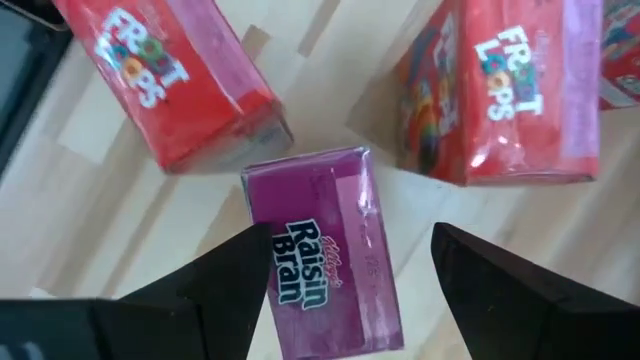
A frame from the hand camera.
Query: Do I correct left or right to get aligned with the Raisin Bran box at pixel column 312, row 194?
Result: Left.
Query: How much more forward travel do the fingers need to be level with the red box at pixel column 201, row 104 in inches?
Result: 0.2 inches.
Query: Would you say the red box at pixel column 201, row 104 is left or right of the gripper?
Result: Left.
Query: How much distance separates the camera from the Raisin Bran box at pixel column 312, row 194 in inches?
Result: 4.1 inches.
